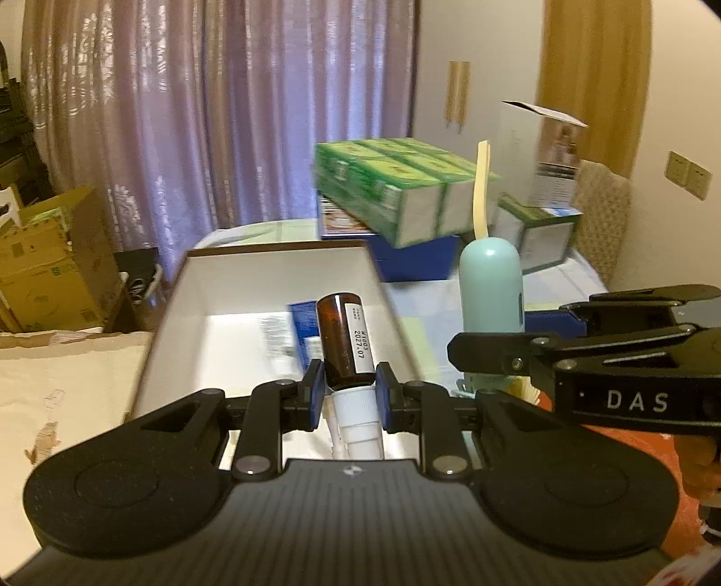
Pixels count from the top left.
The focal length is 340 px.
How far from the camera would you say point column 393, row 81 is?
Around 1274 mm.
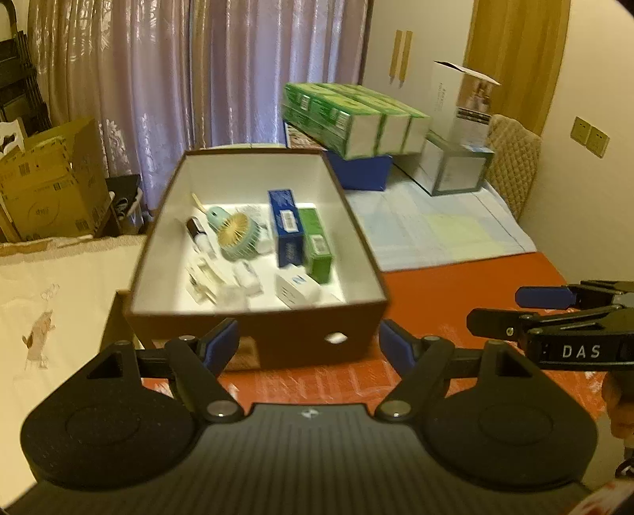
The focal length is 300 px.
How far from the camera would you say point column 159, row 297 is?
Around 305 mm.
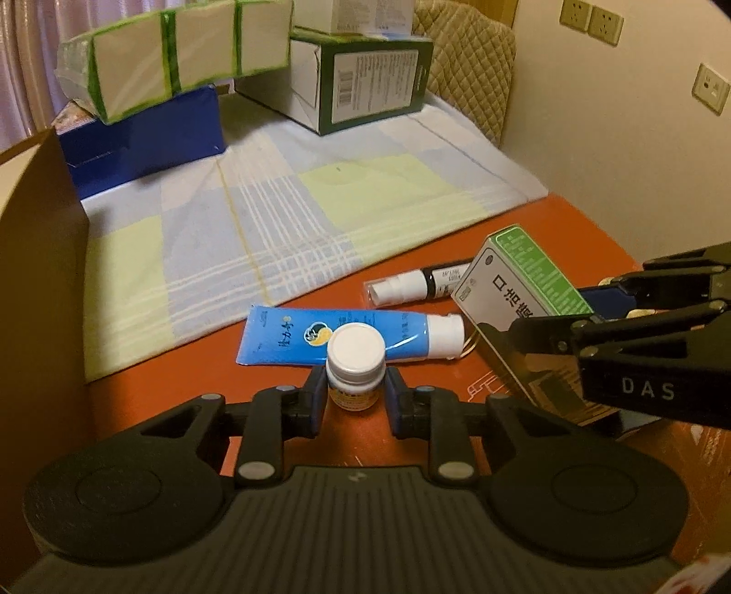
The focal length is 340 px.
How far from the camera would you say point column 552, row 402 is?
Around 158 mm.
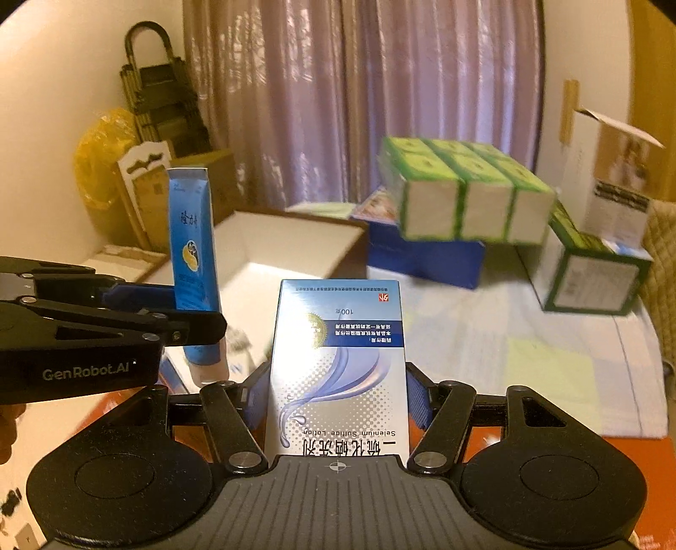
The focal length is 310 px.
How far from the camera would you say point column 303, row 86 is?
Around 1318 mm.
